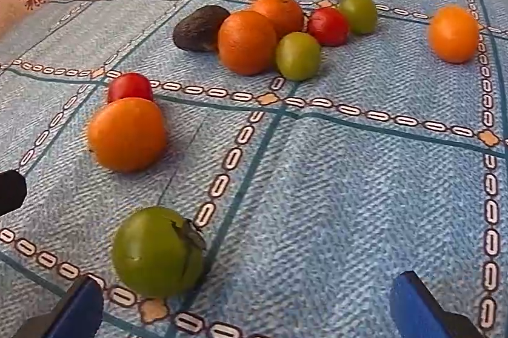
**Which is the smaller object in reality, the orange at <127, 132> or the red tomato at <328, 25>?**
the red tomato

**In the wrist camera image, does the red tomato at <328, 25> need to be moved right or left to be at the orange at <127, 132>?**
left

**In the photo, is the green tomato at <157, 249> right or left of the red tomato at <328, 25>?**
left

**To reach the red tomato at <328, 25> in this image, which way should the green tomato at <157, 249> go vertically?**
up

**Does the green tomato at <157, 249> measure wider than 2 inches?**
no

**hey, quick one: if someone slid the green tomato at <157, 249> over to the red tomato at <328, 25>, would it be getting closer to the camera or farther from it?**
farther

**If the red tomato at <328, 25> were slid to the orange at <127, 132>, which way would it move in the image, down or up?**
down

